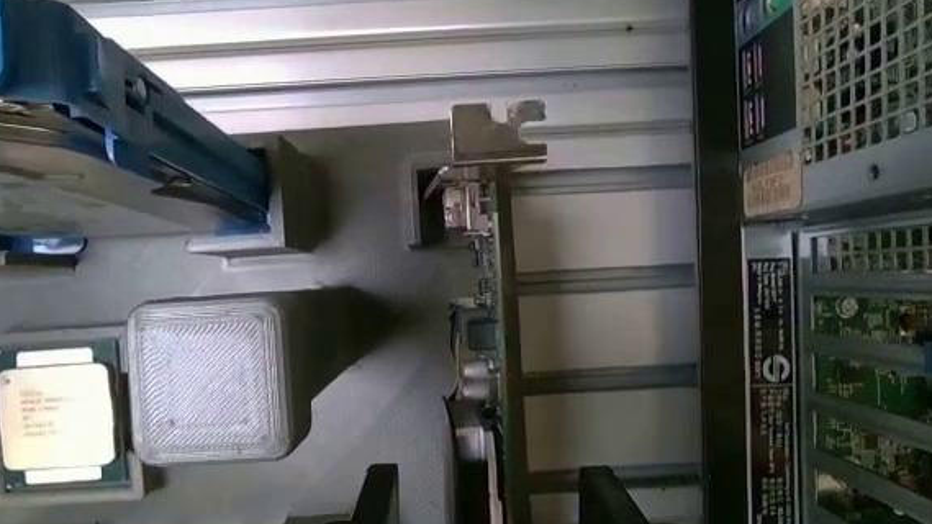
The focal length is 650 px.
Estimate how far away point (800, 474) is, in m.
0.233
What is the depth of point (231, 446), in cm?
10.9
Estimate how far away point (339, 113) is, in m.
0.255
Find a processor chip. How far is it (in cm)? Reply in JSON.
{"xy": [54, 408], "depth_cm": 23.3}
